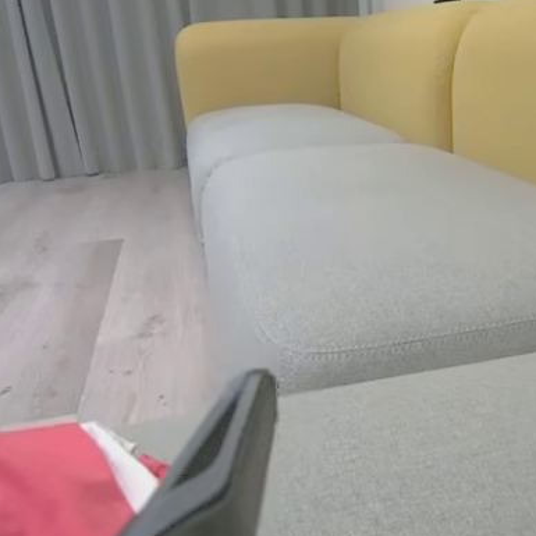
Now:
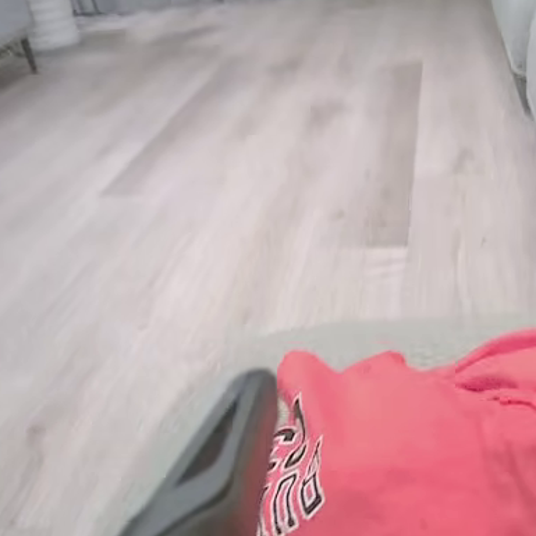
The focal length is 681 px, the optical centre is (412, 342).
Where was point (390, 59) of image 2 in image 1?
[91, 238]
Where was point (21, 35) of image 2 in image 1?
out of view
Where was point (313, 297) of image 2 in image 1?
out of view
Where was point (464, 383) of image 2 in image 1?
out of view
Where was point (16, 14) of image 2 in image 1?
out of view
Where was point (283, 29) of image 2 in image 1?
out of view
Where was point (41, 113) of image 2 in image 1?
out of view
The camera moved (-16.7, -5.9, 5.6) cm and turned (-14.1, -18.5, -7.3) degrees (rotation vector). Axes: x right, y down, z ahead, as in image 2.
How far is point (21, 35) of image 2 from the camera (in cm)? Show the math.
In image 1: out of view, so can't triangulate
Depth by eye ≈ 239.5 cm
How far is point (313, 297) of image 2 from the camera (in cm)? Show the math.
In image 1: out of view, so can't triangulate
Depth by eye ≈ 113.8 cm
